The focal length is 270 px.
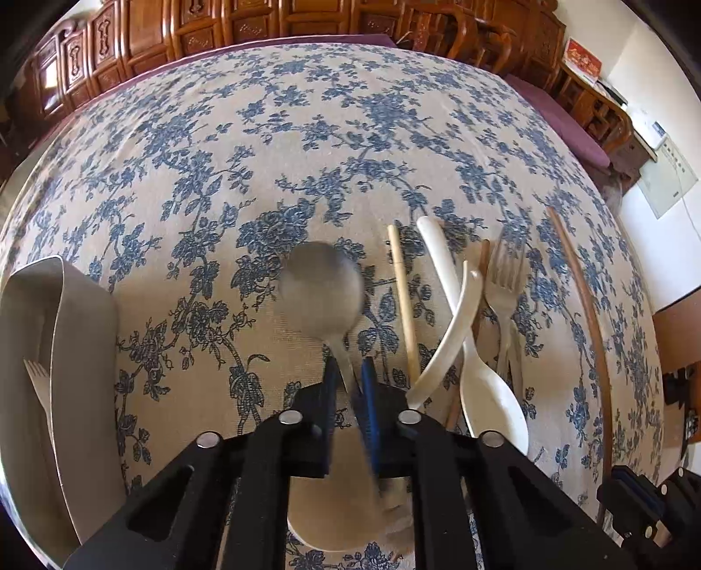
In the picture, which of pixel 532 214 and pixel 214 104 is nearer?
pixel 532 214

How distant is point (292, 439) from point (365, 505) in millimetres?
76

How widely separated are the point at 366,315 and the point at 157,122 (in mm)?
323

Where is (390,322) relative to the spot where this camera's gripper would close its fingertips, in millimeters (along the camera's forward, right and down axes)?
(13, 22, -22)

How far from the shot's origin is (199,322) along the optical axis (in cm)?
13.3

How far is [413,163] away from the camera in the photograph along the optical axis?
19.4 centimetres

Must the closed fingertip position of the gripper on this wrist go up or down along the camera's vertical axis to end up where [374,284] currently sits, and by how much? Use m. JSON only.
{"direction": "up", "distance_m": 0.042}

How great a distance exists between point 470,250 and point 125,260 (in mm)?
241

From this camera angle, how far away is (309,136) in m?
0.194

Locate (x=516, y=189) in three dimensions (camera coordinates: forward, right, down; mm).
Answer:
(201, 155, -101)

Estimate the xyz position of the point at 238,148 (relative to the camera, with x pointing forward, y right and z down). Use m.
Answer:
(0.184, -0.092, -0.123)

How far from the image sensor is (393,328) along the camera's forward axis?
0.142m

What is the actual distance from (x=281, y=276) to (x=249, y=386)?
6.2 cm

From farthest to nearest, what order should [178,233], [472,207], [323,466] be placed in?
1. [472,207]
2. [178,233]
3. [323,466]

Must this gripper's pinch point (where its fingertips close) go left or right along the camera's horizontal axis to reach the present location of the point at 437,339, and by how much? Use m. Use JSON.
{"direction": "right", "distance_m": 0.049}

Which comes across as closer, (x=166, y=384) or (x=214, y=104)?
(x=166, y=384)

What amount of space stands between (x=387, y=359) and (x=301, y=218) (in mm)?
100

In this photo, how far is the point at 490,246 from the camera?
0.170 metres

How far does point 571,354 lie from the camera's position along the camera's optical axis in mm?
146

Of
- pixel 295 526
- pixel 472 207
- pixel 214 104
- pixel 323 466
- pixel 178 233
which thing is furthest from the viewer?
pixel 214 104

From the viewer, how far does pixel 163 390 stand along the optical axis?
11.6 cm

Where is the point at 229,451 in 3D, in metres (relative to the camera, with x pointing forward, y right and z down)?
(0.066, -0.036, 0.046)

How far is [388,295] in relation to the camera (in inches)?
5.86

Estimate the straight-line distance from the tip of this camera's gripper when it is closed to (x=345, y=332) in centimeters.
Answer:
1.9

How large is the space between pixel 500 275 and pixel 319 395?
141mm

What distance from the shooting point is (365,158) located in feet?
0.624

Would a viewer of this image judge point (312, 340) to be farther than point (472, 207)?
No
